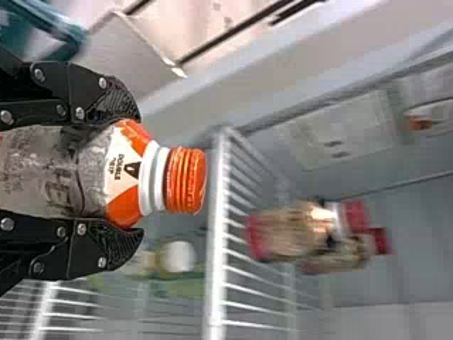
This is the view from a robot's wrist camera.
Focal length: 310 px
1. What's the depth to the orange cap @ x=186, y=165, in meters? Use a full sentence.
The orange cap @ x=186, y=165 is at a depth of 0.171 meters.
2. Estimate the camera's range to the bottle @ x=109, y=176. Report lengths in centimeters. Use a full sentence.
From the lens, the bottle @ x=109, y=176 is about 14.8 centimeters away.
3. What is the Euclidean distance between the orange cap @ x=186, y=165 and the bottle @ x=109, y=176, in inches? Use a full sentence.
The distance separating the orange cap @ x=186, y=165 and the bottle @ x=109, y=176 is roughly 1.6 inches.
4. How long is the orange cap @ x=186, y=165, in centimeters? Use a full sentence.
In real life, the orange cap @ x=186, y=165 is about 3.6 centimeters long.
